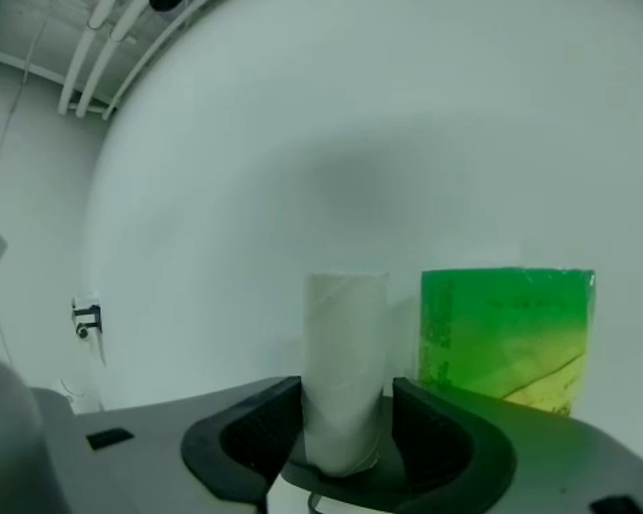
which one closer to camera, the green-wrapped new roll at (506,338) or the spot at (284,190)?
The green-wrapped new roll at (506,338).

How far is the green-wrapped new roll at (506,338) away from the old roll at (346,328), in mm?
Roughly 65 millimetres.

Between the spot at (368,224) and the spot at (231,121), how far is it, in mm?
Roughly 241 millimetres.

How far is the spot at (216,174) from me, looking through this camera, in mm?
Roughly 247 millimetres.

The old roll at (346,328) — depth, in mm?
Roughly 90 millimetres.

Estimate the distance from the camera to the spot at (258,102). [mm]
Roughly 230 millimetres.

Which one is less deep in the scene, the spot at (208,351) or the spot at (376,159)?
The spot at (376,159).

